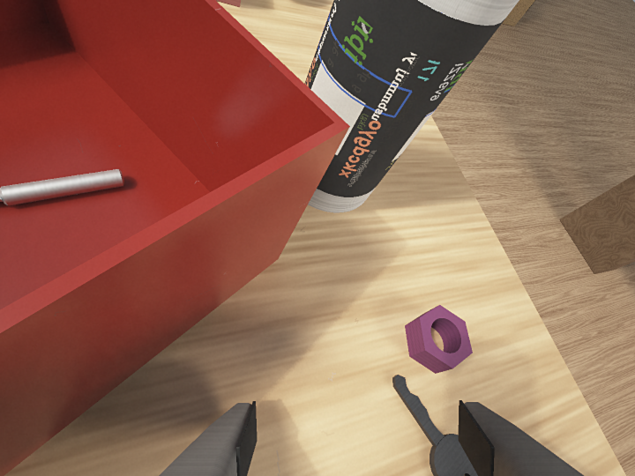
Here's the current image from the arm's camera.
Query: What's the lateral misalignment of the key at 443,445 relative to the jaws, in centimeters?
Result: Right: 3.9 centimeters
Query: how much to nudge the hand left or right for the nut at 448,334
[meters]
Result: Right: 0.049 meters
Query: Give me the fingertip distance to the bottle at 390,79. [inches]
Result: Approx. 4.7 inches
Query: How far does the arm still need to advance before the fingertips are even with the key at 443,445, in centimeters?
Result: Approx. 2.5 centimeters
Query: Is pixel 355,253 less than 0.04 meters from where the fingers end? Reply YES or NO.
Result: NO
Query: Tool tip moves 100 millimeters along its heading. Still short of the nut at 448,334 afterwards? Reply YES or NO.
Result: NO
